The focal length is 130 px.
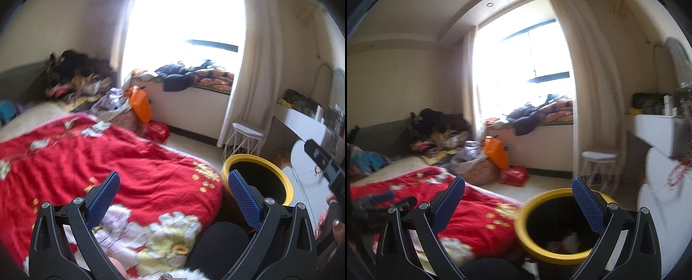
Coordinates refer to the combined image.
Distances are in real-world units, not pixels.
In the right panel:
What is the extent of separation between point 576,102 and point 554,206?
0.950m

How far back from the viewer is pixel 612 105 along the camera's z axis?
97.1cm

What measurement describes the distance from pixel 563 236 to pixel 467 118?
200.4 cm

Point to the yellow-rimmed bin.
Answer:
(541, 256)

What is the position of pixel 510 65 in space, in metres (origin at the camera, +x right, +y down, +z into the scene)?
(-0.181, -1.567, 2.376)

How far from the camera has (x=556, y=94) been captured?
4.928 feet

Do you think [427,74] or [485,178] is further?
[427,74]

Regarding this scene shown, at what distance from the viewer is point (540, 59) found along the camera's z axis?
2040 mm

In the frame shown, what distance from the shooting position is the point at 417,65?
1.774 meters

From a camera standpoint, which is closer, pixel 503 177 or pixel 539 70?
pixel 503 177

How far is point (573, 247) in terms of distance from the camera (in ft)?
0.946

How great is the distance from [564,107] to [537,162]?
760 millimetres

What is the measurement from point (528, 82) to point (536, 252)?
2.420 metres

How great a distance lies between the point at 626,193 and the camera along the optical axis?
86.7 cm

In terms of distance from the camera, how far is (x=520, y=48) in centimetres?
217.7

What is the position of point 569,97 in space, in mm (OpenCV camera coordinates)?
(595, -520, 1417)

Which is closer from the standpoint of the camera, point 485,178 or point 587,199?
point 587,199

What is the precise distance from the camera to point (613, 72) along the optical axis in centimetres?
87.4
